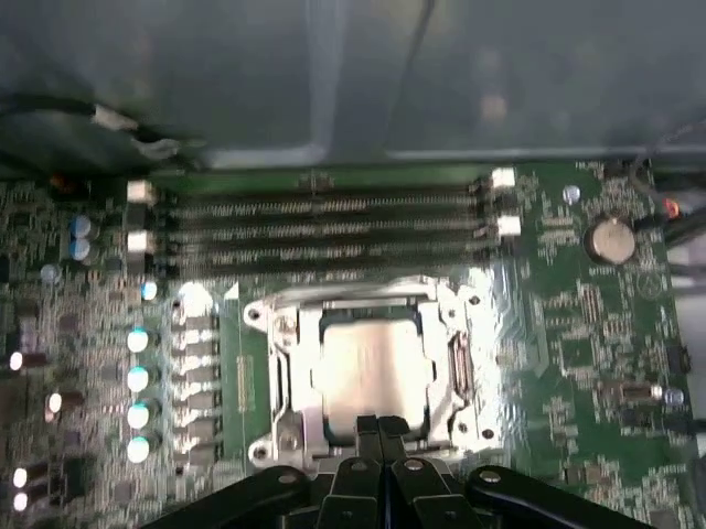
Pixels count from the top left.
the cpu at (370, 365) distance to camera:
17.6 cm.
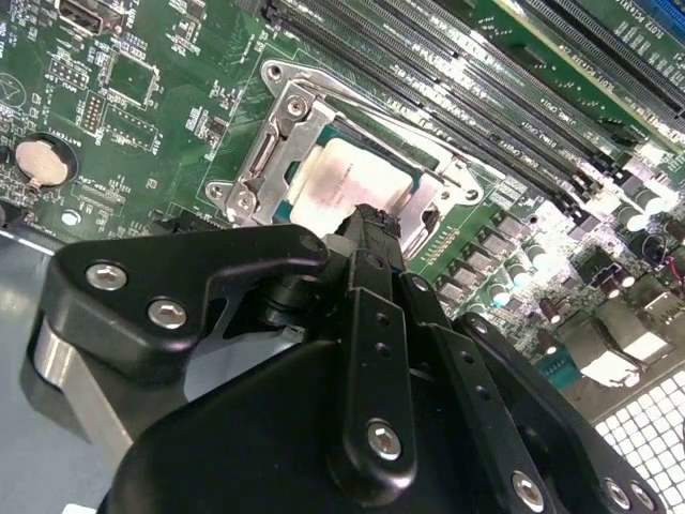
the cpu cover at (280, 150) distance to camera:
16.6 cm.
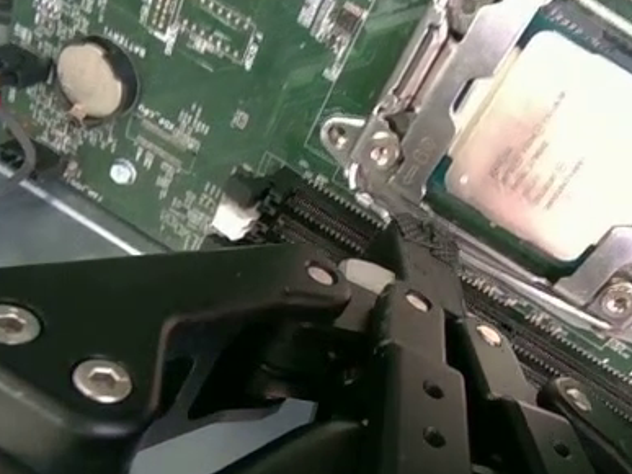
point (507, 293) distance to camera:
17.1 cm.
